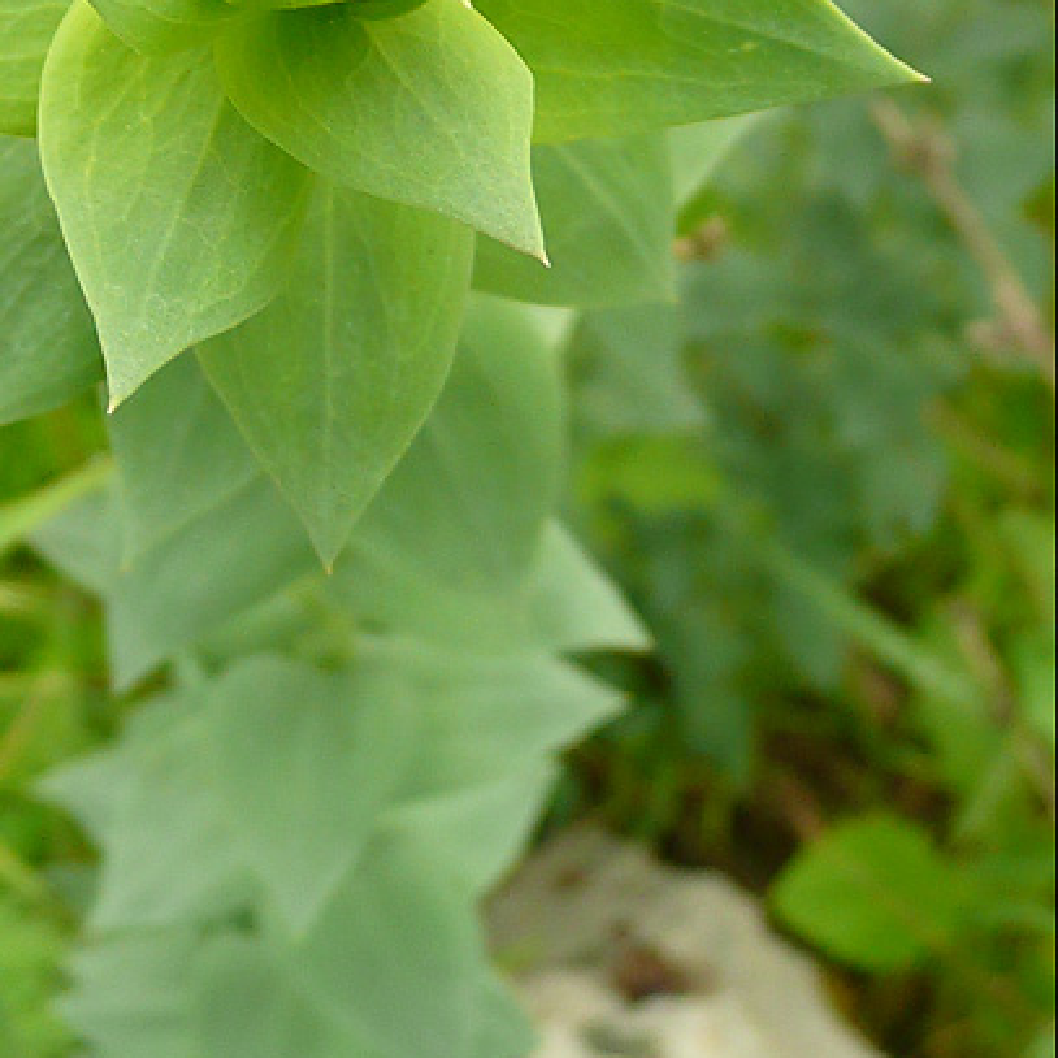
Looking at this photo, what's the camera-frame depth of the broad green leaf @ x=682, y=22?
0.198m.

